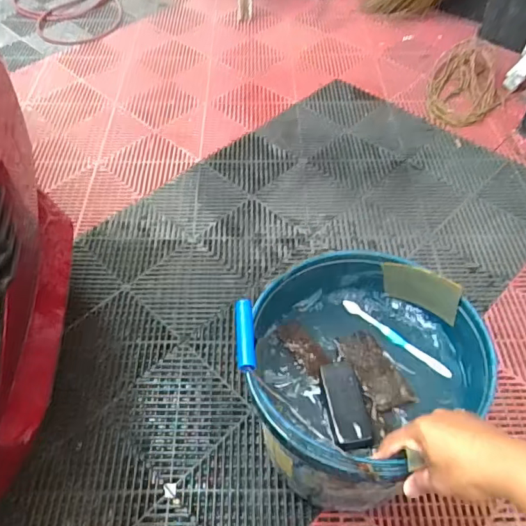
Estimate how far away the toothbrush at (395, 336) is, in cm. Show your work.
Edge pixels: (343, 301), (451, 375)
Real size across the view ≈ 19.2 cm
Size in pixels = sqrt((451 - 343)^2 + (375 - 301)^2) = 131 px
Focal length ≈ 490 px
Distance from the camera = focal length * real size / size in pixels = 490 * 19.2 / 131 = 71.8 cm
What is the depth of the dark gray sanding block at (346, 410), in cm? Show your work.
Edge pixels: (336, 361), (356, 449)
Real size across the view ≈ 11.3 cm
Size in pixels = sqrt((356 - 336)^2 + (449 - 361)^2) = 90 px
Distance from the camera = focal length * real size / size in pixels = 490 * 11.3 / 90 = 61.5 cm
